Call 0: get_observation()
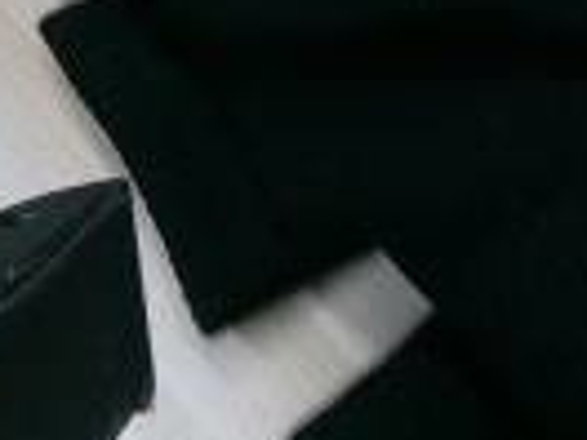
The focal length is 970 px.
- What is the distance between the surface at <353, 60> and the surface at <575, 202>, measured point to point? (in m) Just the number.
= 0.050
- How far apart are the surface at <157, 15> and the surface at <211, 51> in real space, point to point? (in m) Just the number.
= 0.014
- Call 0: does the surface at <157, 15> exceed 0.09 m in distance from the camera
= yes
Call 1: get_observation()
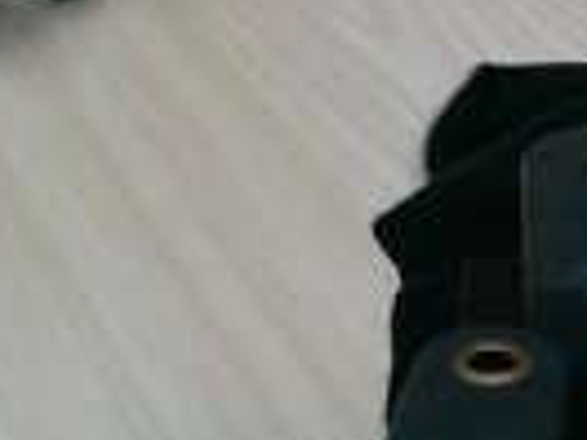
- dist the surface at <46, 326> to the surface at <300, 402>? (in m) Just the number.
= 0.083
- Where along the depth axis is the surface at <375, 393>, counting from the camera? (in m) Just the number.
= 0.281
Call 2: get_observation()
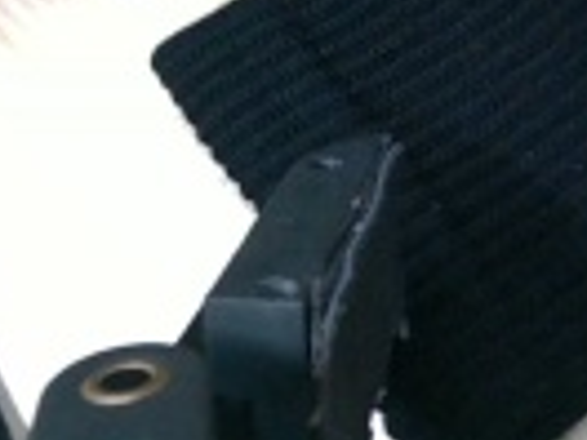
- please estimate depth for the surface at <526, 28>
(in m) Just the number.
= 0.108
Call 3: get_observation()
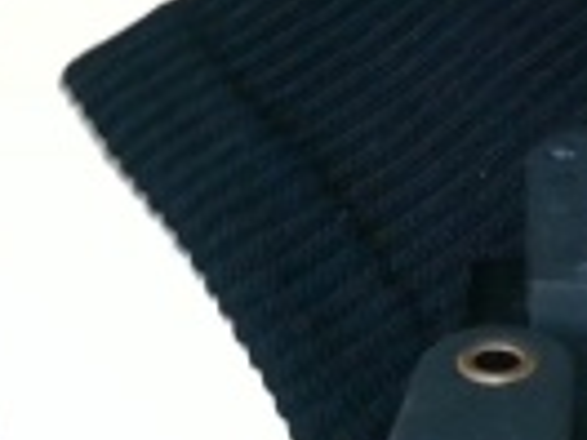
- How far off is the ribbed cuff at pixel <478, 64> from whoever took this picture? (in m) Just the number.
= 0.108
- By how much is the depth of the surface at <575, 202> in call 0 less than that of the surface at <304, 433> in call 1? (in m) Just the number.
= 0.120
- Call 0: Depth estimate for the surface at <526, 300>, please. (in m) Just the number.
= 0.156
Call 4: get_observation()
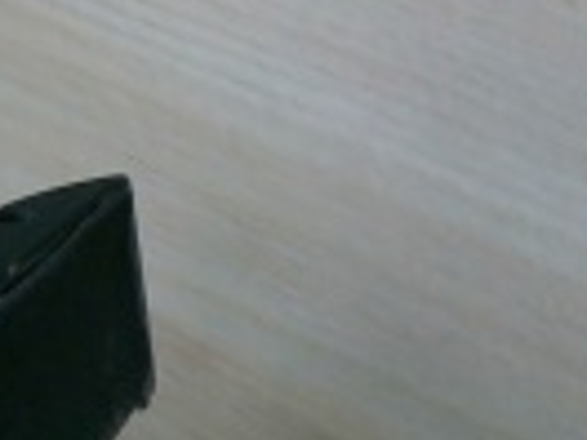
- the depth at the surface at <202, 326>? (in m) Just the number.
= 0.129
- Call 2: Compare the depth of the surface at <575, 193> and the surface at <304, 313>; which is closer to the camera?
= surface at <304, 313>
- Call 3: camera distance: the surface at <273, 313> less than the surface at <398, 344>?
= no
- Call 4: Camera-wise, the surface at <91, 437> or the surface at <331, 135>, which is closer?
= surface at <91, 437>
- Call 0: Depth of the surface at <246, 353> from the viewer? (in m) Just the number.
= 0.175
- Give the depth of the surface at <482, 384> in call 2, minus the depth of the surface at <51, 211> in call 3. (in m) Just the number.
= -0.043
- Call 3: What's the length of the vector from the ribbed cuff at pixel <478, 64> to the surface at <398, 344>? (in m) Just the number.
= 0.033
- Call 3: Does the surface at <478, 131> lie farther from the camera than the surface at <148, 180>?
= no
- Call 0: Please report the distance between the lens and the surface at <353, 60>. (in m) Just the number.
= 0.180
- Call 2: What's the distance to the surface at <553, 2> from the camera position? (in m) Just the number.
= 0.108
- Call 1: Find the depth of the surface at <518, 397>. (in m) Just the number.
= 0.068
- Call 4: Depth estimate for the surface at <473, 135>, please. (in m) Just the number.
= 0.130
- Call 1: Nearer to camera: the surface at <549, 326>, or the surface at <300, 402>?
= surface at <549, 326>
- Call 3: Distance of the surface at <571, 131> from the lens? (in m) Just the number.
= 0.094
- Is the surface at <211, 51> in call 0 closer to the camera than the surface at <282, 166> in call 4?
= no
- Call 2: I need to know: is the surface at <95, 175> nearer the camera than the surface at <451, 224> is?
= no
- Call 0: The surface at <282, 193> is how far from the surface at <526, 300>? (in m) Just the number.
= 0.049
